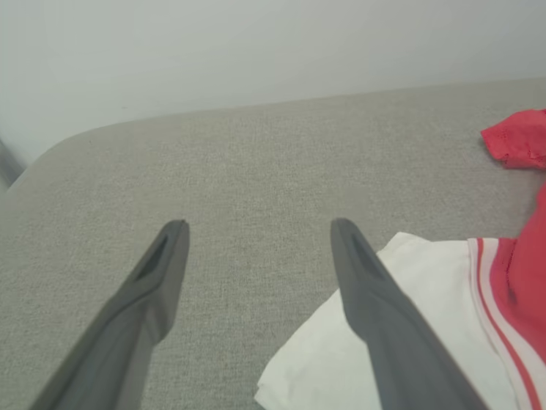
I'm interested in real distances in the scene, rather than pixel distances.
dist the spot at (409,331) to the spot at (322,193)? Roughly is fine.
Estimated: 0.22 m.
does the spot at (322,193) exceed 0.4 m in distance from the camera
nope
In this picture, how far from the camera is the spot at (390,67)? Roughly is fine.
0.62 m, roughly.
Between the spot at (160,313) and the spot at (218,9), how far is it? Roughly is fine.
Around 0.58 m, point to point.
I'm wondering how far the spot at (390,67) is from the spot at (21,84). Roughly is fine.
Straight line: 0.65 m.
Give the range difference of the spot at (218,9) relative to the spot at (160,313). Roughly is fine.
0.48 m more distance.
